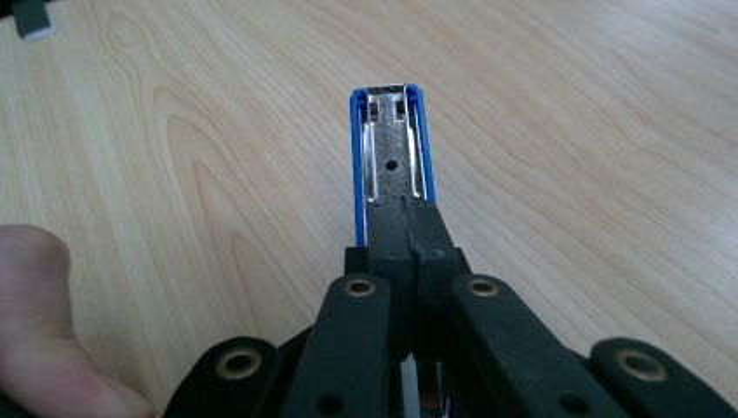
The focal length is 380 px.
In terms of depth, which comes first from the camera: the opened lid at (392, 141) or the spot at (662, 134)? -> opened lid at (392, 141)
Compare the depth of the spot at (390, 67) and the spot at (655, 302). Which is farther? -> spot at (390, 67)
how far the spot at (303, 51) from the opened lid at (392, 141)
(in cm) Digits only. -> 13.6
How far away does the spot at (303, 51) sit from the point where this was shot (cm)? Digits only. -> 22.9
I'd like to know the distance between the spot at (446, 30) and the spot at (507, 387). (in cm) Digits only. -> 22.6
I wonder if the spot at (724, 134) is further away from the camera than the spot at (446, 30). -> no
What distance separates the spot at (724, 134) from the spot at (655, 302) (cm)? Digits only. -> 10.0
